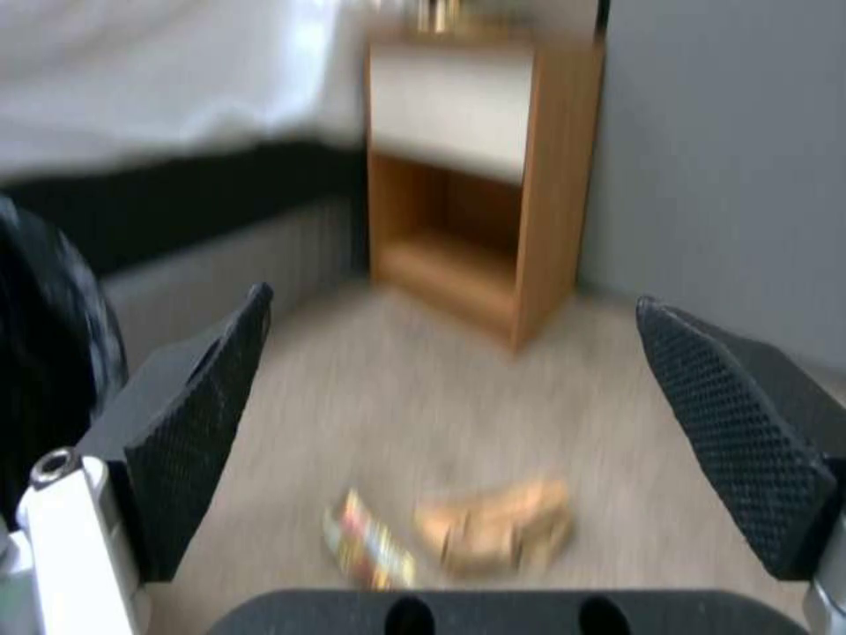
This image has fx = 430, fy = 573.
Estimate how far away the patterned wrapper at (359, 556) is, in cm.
48.0
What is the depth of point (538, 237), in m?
0.81
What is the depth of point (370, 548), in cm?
49.7
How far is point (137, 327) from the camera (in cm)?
67.4
